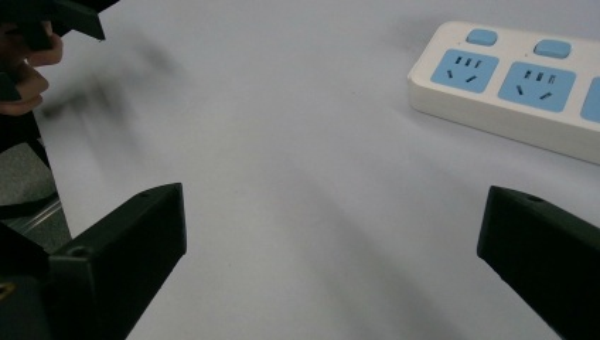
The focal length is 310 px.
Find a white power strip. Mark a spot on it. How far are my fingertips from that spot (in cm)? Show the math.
Where the fingertips would meet: at (323, 187), depth ~ 11.2 cm
White power strip: at (505, 81), depth ~ 19.2 cm
Ahead = object depth - fingertip depth = 19.2 - 11.2 = 8.0 cm
Right of the fingertips ~ 12.1 cm
Down from the fingertips ~ -6.2 cm
Straight-line distance = sqrt(ahead**2 + right**2 + down**2) = sqrt(8.0**2 + 12.1**2 + (-6.2)**2) = 15.8 cm
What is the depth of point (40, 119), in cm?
36.0
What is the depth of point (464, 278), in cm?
17.0
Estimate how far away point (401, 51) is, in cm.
26.6
